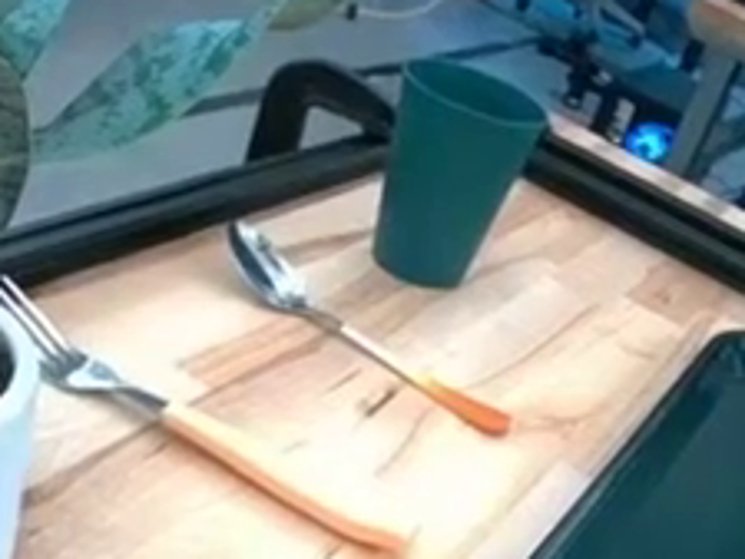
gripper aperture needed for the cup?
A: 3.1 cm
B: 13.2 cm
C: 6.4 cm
C
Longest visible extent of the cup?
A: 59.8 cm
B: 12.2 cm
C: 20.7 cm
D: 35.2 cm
B
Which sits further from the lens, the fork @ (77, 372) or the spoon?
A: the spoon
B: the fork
A
